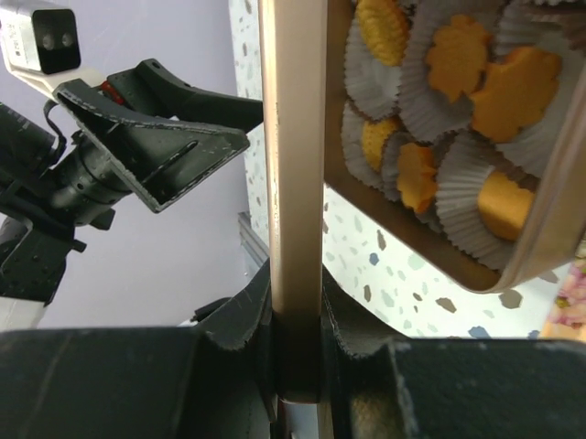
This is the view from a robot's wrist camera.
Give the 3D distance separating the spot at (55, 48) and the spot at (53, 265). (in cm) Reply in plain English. In the real scene, the spot at (55, 48) and the spot at (53, 265) are separated by 18.3 cm, point to point.
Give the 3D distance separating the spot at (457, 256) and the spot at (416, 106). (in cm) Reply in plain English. In the real scene, the spot at (457, 256) and the spot at (416, 106) are separated by 9.5 cm, point to point.
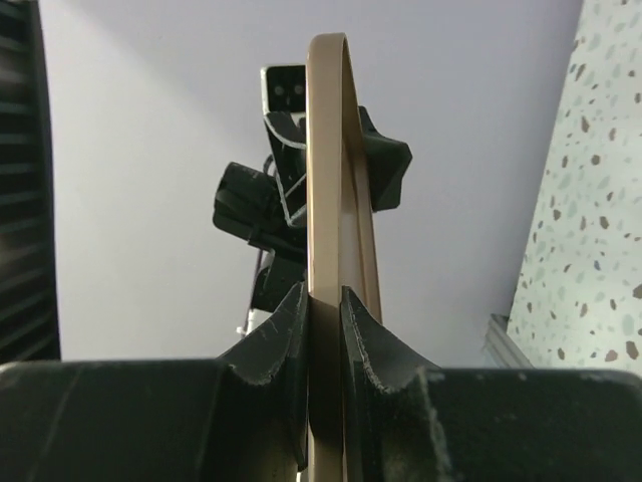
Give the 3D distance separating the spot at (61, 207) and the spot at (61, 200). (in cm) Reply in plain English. In the real scene, the spot at (61, 207) and the spot at (61, 200) are separated by 1.4 cm, point to point.
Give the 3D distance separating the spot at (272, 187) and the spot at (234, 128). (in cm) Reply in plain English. In the real scene, the spot at (272, 187) and the spot at (234, 128) are separated by 36.5 cm, point to point.
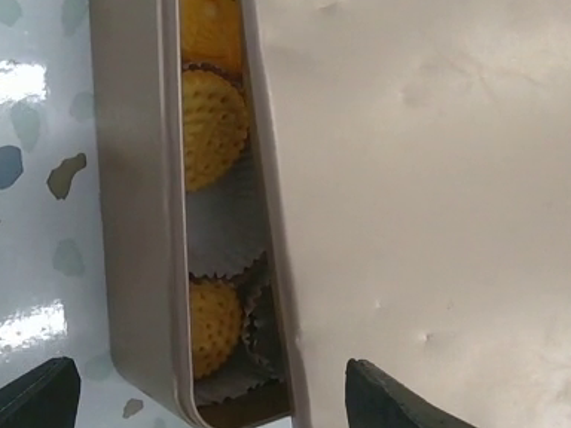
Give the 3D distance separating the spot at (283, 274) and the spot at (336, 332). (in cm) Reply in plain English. In the real scene, the spot at (283, 274) and the spot at (336, 332) are separated by 2.5 cm, point to point.
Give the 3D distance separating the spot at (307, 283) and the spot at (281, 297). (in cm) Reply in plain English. In the real scene, the spot at (307, 283) and the spot at (281, 297) are separated by 0.9 cm, point to point.
